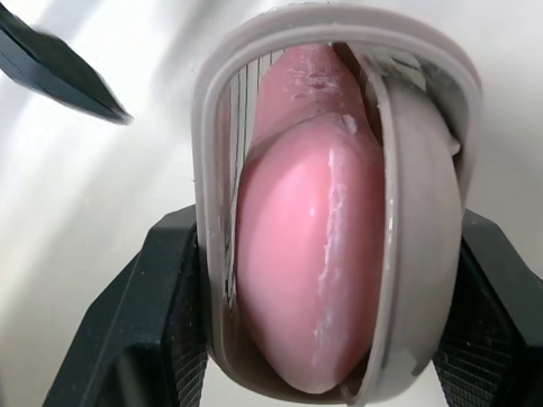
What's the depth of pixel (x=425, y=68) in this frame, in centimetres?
6.6 cm

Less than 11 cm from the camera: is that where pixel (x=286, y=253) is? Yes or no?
yes

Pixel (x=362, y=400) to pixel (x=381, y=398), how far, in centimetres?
0.3 cm

